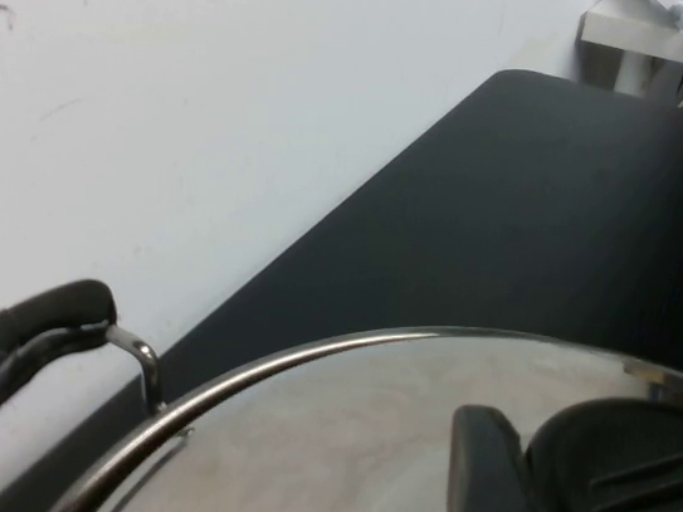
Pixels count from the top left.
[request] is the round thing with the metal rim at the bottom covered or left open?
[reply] covered
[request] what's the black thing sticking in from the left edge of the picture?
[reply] it's a black handle on a bent metal bracket.
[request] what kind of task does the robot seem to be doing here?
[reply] handling a lidded pot
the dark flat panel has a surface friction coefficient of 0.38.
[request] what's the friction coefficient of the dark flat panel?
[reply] 0.38
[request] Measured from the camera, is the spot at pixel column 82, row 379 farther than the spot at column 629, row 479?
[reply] Yes.
